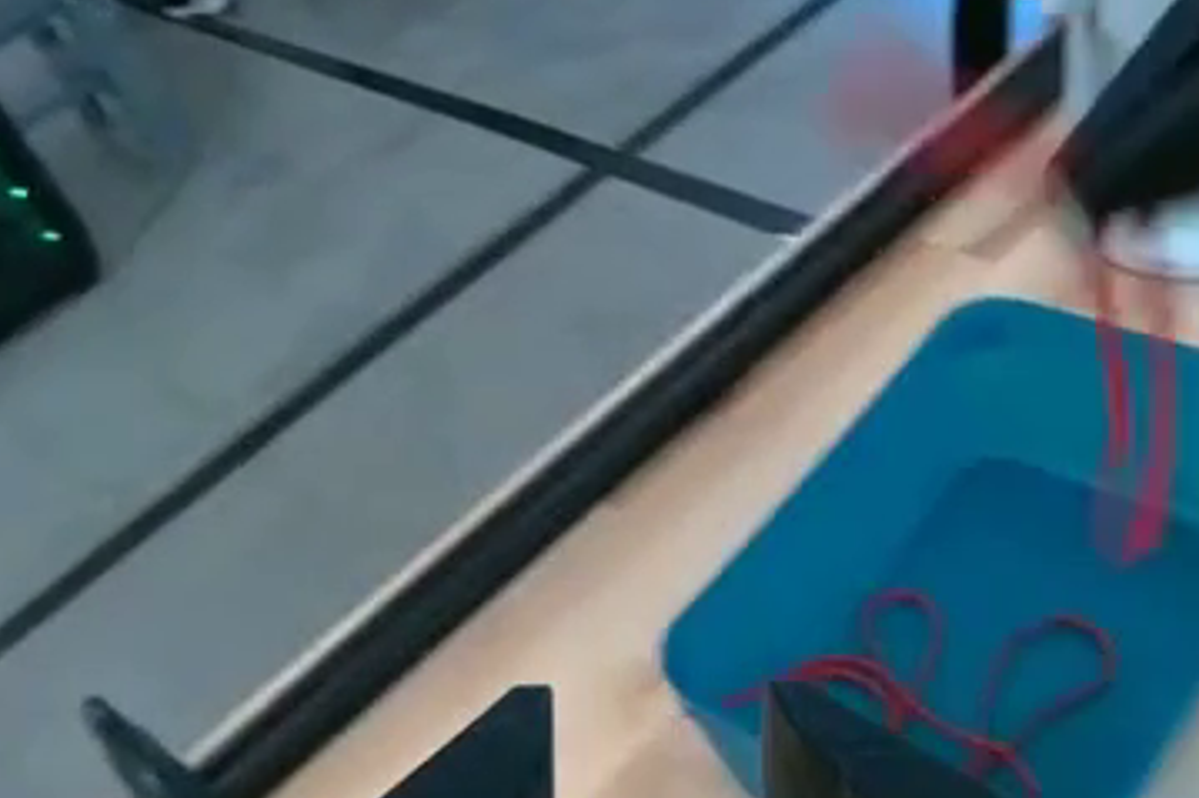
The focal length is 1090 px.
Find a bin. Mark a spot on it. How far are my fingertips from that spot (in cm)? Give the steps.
Where the fingertips would meet: at (668, 734), depth ~ 11.0 cm
Bin: at (779, 616), depth ~ 35.5 cm
Ahead = object depth - fingertip depth = 35.5 - 11.0 = 24.5 cm
Right of the fingertips ~ 5.9 cm
Down from the fingertips ~ 0.4 cm
Distance = sqrt(ahead**2 + right**2 + down**2) = sqrt(24.5**2 + 5.9**2 + 0.4**2) = 25.2 cm
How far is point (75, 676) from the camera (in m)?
1.739
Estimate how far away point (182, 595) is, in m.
1.782
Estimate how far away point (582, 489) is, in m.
0.448
